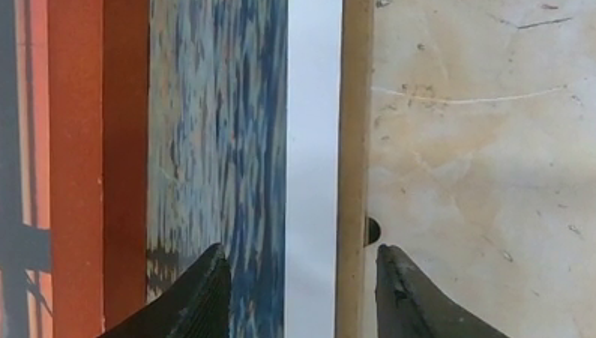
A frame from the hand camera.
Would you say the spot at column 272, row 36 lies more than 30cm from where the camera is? no
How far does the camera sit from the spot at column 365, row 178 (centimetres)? approximately 17.5cm
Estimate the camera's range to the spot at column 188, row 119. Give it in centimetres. approximately 19.3cm
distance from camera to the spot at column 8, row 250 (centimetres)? approximately 22.8cm
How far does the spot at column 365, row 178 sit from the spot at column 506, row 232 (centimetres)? approximately 3.9cm
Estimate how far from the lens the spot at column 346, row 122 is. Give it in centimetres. approximately 17.5cm
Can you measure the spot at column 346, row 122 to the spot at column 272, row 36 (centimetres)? approximately 3.1cm
